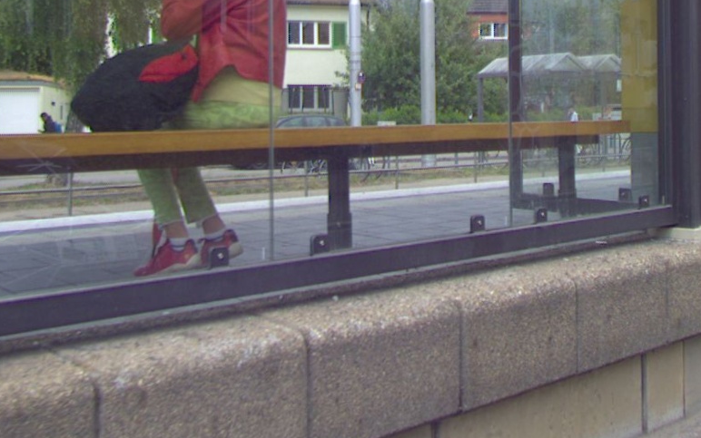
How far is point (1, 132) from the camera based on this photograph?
7.93ft

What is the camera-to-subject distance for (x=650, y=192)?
4037mm

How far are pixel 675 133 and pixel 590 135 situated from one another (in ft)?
1.30

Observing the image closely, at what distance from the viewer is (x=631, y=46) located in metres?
4.54

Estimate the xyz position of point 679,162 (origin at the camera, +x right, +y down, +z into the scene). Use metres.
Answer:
(1.48, -0.25, 4.06)

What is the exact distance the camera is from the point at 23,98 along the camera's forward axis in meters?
33.0

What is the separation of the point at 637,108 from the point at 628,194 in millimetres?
532

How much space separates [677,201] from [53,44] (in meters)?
12.7

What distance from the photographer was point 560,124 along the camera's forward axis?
3816 mm

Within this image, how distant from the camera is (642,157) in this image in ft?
13.2

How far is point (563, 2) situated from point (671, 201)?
1129 mm

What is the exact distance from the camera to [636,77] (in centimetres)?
454

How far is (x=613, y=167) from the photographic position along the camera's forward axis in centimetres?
392

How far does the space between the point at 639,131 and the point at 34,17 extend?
1281 cm

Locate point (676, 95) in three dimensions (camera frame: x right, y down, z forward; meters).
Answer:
(1.46, -0.53, 4.00)

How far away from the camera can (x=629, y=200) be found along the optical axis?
13.8 ft

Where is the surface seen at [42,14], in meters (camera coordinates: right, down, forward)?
(-5.08, -3.25, 14.53)
